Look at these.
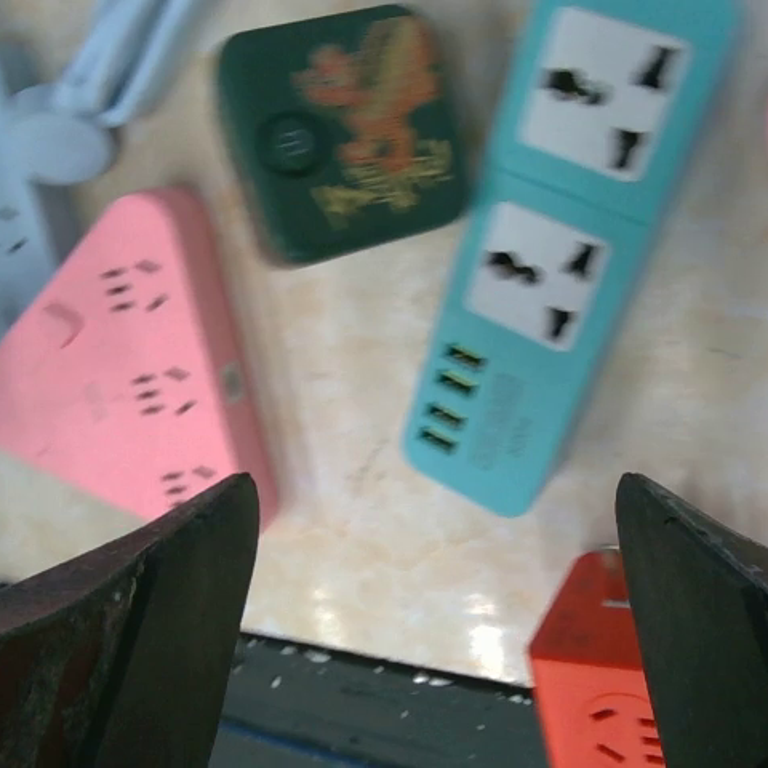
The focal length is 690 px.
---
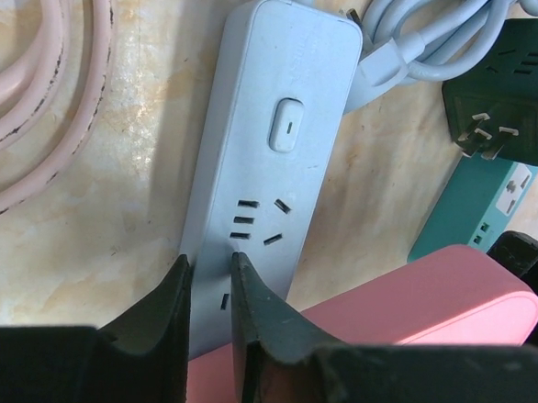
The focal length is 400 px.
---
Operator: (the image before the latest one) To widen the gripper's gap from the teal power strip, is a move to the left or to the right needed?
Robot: left
